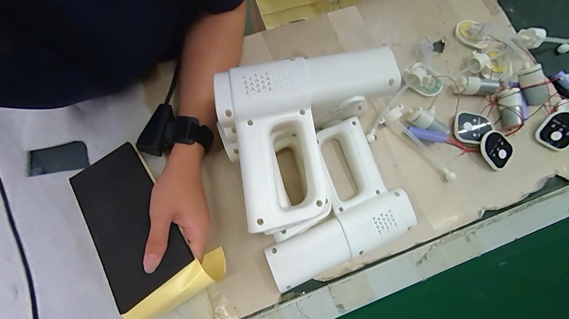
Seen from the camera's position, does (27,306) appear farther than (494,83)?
No

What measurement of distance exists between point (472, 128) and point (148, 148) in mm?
475

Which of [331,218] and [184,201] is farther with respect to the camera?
[331,218]

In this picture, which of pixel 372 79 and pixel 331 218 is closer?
pixel 372 79

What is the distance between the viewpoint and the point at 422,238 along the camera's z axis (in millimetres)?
334

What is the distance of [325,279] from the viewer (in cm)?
32.4

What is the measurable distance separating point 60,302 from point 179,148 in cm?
24.6

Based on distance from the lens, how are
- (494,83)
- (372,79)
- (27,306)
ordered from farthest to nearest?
(494,83), (27,306), (372,79)

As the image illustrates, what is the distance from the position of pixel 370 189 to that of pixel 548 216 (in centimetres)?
26.3

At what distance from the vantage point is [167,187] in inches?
11.48

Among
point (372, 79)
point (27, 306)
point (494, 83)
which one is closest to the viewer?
point (372, 79)

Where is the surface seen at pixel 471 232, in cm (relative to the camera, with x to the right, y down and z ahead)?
(26.6, 10.3, 34.3)

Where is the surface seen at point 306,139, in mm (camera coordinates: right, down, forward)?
(24, -22, 261)

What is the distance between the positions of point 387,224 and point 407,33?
0.321 meters

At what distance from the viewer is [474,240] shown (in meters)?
0.340

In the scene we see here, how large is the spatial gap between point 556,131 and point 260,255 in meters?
0.479

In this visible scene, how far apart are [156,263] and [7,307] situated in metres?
0.217

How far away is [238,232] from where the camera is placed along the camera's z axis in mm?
341

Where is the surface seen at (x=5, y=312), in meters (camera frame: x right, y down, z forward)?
(-0.349, 0.192, 0.302)

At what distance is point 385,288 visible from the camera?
32.7 cm

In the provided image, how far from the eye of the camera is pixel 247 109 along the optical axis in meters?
0.252

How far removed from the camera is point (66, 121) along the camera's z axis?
35.0cm

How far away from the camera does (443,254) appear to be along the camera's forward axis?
335 mm
